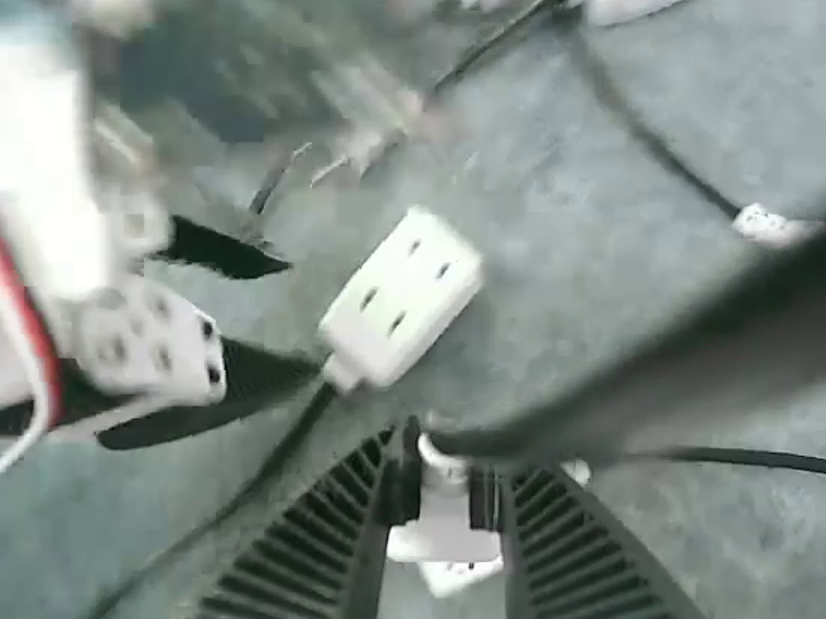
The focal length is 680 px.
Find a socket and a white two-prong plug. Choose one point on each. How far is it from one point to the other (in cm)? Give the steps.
Socket: pixel (402, 297), depth ≈ 21.9 cm
White two-prong plug: pixel (441, 532), depth ≈ 12.6 cm
Difference across the image ≈ 5.1 cm
Depth difference = 21.9 - 12.6 = 9.3 cm
Distance = √(difference across the image² + depth difference²) = √(5.1² + 9.3²) = 10.6 cm
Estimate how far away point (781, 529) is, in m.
0.22
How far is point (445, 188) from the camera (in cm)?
25.7
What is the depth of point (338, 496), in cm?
10.7
